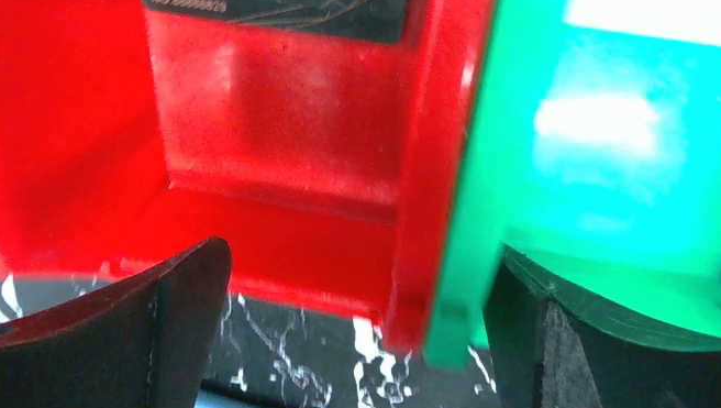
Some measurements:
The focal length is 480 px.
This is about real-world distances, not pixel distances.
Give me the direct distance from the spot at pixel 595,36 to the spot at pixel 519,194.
5.9cm
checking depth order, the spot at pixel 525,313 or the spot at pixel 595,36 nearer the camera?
the spot at pixel 525,313
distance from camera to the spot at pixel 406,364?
23.4cm
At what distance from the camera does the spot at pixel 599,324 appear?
7.6cm
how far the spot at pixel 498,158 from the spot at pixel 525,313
3.7cm
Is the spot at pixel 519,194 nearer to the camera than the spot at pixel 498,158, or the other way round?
the spot at pixel 498,158
